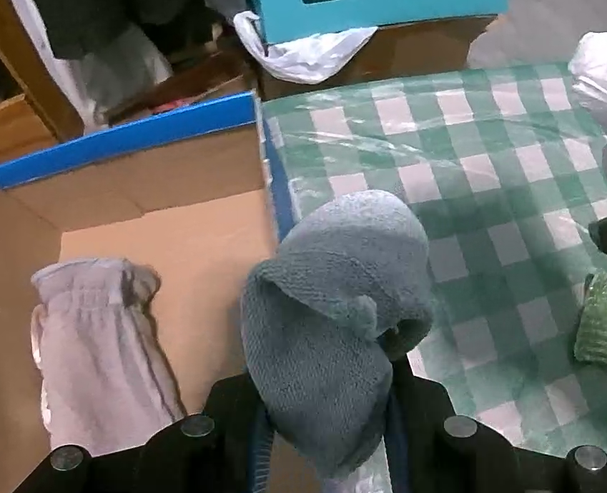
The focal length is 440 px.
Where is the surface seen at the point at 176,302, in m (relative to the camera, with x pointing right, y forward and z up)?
(-0.096, 0.322, -0.043)

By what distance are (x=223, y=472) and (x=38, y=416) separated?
0.29 meters

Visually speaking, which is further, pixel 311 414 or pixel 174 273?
pixel 174 273

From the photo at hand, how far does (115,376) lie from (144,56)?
67.3 centimetres

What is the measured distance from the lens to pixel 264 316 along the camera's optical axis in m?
0.09

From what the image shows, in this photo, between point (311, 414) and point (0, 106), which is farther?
point (0, 106)

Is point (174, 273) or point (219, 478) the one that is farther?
point (174, 273)

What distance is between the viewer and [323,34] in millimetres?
486

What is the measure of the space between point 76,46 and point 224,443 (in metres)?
0.55

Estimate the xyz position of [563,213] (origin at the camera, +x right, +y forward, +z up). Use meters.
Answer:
(0.230, 0.340, 0.028)

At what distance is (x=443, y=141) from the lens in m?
0.36

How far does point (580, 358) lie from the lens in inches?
11.12

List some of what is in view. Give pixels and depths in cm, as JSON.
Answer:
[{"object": "checked tablecloth", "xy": [478, 191], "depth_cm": 34.9}, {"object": "grey-blue knitted sock", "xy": [335, 313], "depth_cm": 8.4}, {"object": "cardboard box", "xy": [156, 206], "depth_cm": 34.3}]

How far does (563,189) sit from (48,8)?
614 millimetres

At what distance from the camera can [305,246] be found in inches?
3.79

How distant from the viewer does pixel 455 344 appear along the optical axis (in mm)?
300

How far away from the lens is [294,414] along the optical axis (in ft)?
0.29

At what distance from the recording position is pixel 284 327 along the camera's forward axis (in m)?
0.09
